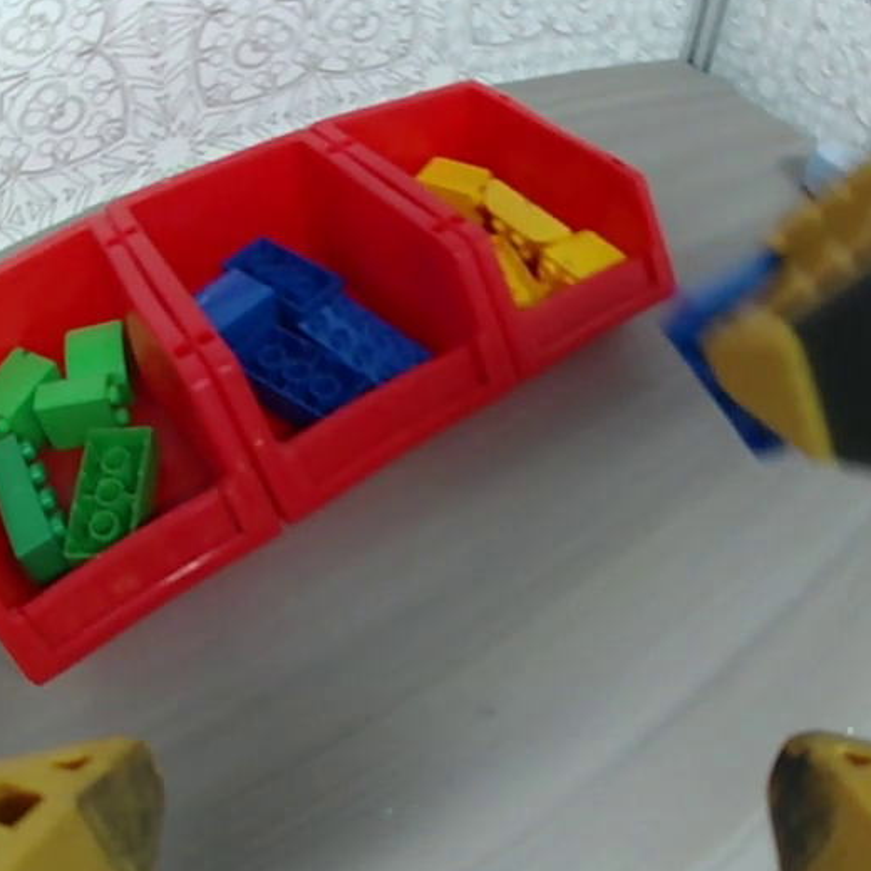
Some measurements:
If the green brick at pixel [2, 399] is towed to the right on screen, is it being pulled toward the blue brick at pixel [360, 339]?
yes

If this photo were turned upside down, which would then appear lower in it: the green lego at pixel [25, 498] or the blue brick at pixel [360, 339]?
the blue brick

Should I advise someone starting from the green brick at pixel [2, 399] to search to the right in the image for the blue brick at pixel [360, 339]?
yes

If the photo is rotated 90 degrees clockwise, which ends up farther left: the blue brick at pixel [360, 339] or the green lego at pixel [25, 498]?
the green lego

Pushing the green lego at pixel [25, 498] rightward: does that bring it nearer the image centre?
yes

